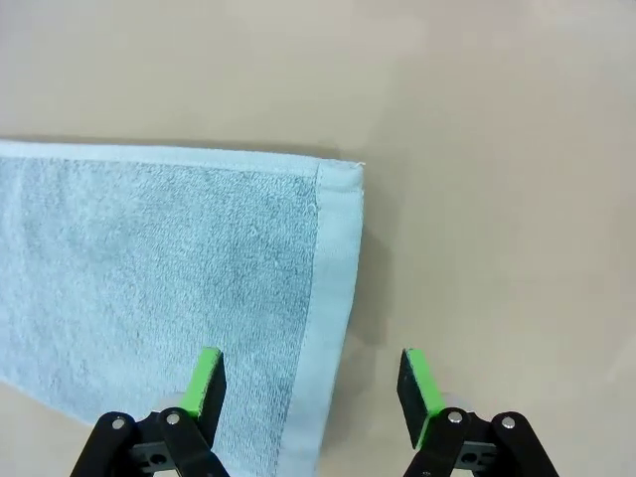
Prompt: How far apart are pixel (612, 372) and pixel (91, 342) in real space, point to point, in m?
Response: Roughly 0.318 metres.

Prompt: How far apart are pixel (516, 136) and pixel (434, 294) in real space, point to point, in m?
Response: Roughly 0.080 metres.

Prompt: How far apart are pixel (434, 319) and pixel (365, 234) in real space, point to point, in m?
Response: Roughly 0.052 metres.

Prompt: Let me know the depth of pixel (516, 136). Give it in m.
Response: Roughly 0.136 metres.

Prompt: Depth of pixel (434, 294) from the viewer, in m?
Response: Roughly 0.155 metres.

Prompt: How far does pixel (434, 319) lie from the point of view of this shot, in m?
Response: Roughly 0.159 metres.

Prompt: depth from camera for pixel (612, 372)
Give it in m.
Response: Roughly 0.164 metres.

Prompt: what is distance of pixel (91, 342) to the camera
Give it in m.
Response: Roughly 0.172 metres.

